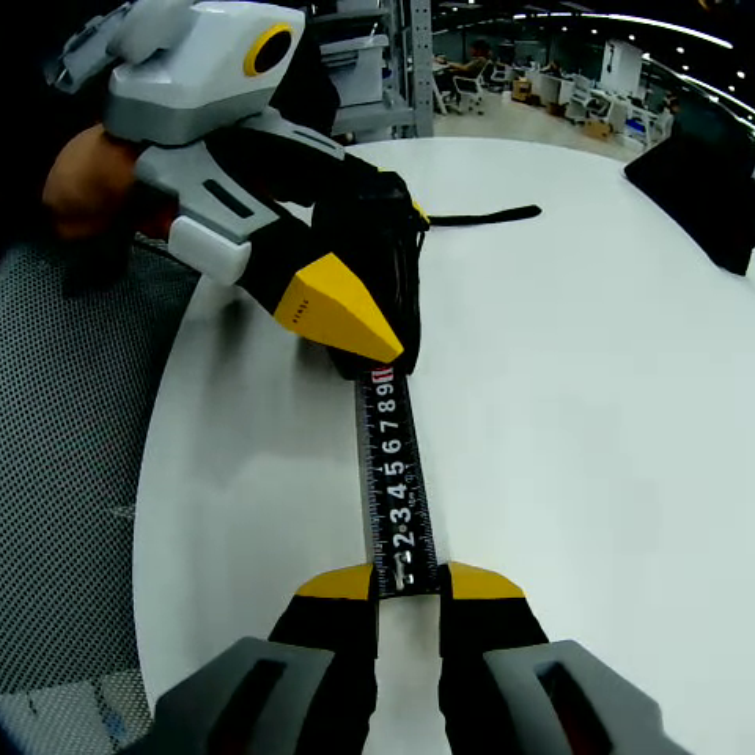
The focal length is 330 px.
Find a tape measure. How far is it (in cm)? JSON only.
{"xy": [405, 565], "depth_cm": 10.7}
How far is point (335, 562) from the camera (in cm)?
12.7
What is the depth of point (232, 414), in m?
0.16
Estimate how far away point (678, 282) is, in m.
0.21
